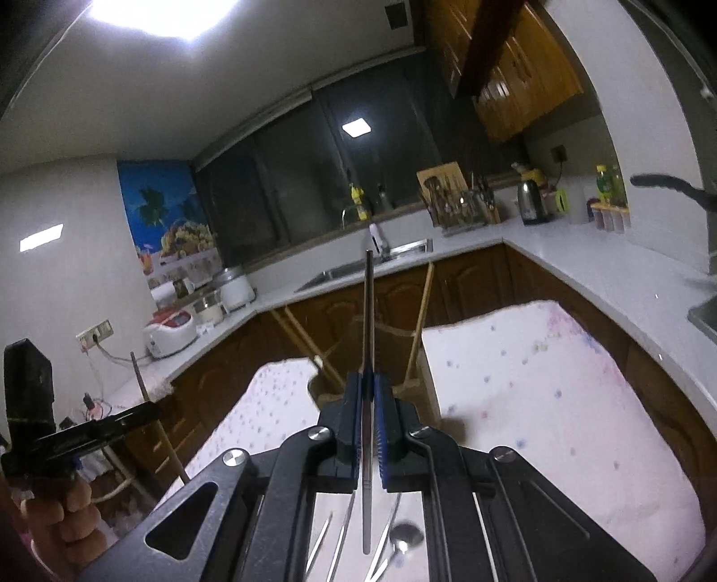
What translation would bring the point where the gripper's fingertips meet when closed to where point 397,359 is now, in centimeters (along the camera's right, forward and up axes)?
(4.3, 23.8, -3.4)

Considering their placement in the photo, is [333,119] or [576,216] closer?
[576,216]

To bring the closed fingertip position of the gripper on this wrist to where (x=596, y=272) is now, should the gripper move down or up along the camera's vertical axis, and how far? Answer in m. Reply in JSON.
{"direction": "up", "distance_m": 0.116}

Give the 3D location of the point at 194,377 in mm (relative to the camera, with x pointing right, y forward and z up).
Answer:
(-791, 1082, -328)

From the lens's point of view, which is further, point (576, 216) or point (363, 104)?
point (363, 104)

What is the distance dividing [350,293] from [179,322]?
0.96 meters

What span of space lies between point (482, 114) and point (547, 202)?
76.6 cm

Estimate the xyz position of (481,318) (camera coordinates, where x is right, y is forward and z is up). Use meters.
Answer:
(0.270, 0.597, -0.026)

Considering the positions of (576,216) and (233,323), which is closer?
(576,216)

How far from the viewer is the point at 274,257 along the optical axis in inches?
82.40

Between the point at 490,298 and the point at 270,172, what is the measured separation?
6.298 ft

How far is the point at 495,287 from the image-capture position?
126.3 cm

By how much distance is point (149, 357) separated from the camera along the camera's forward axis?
129.8 centimetres

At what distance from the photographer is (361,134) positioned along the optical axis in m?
1.77

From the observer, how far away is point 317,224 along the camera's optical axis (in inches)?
81.84

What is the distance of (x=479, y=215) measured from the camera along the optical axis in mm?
1512

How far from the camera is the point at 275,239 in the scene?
2200 millimetres

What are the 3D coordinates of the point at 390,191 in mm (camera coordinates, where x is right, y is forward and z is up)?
(186, 1863, 825)

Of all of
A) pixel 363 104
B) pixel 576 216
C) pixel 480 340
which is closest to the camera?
pixel 480 340

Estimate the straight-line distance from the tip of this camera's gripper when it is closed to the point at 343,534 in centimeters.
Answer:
25.9

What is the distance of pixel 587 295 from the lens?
17.47 inches

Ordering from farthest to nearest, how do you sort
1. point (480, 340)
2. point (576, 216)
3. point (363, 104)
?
point (363, 104) > point (576, 216) > point (480, 340)

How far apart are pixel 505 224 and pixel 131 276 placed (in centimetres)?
232.0

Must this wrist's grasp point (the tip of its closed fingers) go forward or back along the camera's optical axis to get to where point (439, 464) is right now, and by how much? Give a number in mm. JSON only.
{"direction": "back", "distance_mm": 69}

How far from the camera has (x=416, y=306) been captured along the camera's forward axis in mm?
1385

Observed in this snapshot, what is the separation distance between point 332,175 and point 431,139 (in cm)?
79.2

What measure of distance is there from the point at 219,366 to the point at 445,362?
1.17 meters
